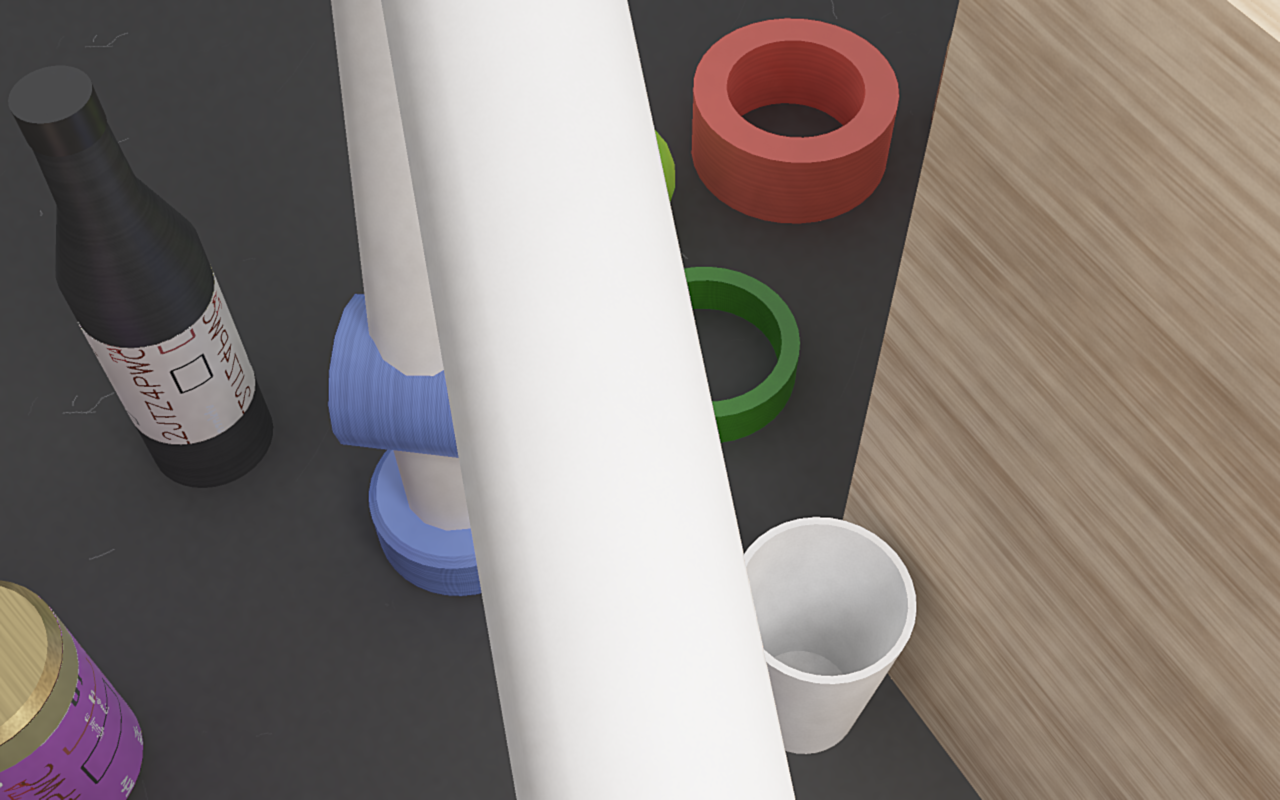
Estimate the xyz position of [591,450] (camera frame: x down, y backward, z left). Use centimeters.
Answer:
(0.9, -23.9, 0.8)

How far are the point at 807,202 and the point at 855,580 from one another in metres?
0.262

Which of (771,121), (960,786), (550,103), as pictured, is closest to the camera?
(550,103)

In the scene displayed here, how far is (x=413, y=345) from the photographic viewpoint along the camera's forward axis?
0.540m

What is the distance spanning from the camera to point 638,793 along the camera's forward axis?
0.746ft

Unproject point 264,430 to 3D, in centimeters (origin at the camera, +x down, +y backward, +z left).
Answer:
(1.5, -69.5, 18.4)

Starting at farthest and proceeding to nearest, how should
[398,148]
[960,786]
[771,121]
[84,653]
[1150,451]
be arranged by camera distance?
[771,121] → [960,786] → [84,653] → [398,148] → [1150,451]

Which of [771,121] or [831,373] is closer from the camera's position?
[831,373]

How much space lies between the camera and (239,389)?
2.154 ft

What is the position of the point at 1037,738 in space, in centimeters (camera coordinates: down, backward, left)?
(12.6, -52.8, -14.8)

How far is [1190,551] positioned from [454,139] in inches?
9.65

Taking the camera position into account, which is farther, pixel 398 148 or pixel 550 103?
pixel 398 148

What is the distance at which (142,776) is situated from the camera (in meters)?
0.610

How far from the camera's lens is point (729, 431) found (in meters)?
0.697

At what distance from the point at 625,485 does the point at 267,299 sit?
22.00 inches

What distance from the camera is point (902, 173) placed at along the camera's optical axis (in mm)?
805

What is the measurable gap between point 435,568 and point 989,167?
0.335m

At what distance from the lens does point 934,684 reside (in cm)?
59.2

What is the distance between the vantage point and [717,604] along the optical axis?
0.240 meters

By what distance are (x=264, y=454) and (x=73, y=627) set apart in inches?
4.67

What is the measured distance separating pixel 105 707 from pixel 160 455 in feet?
0.468

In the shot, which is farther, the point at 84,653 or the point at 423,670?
the point at 423,670

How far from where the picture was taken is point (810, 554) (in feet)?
1.897
